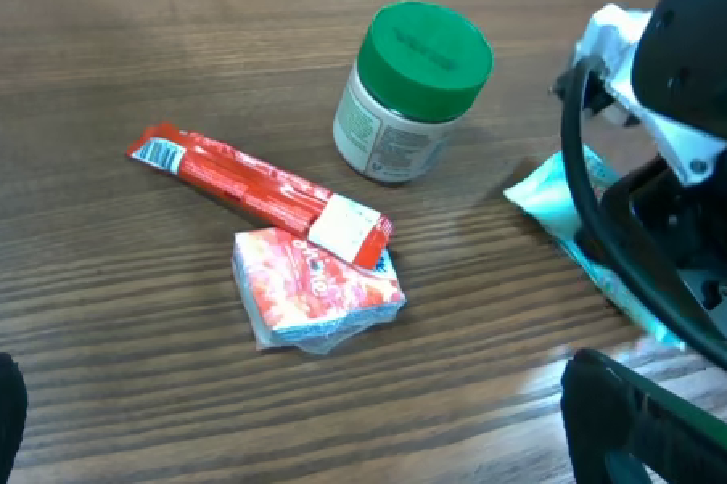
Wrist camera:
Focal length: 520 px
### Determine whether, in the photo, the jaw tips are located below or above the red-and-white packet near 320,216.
below

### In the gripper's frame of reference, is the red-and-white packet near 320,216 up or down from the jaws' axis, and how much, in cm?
5 cm down

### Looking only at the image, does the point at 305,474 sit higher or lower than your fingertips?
lower

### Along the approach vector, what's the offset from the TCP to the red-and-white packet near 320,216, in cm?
15 cm

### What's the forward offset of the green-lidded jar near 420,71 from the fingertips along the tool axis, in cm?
18 cm

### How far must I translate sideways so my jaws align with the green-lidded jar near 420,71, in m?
0.06 m to the right

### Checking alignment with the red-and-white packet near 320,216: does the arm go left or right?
right

